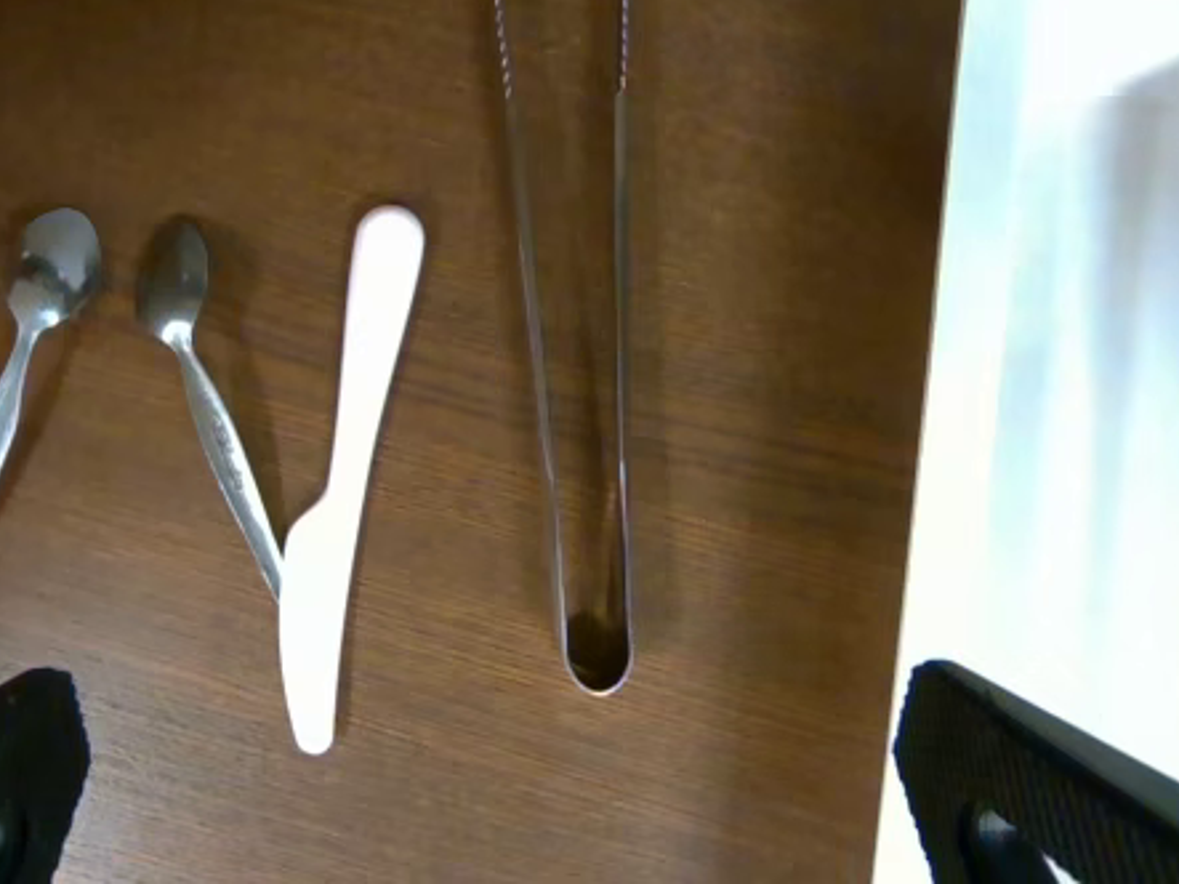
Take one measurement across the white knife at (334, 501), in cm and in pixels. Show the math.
Real size ≈ 17.0 cm
Edge pixels: (293, 727), (389, 206)
Size in pixels = sqrt((389 - 293)^2 + (727 - 206)^2) = 530 px
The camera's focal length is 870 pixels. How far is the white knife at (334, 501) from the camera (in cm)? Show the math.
Depth = focal length * real size / size in pixels = 870 * 17.0 / 530 = 27.9 cm
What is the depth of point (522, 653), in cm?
27.3
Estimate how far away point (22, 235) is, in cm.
28.9
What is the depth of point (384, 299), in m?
0.28
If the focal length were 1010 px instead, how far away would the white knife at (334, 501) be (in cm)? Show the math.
Depth = focal length * real size / size in pixels = 1010 * 17.0 / 530 = 32.4 cm
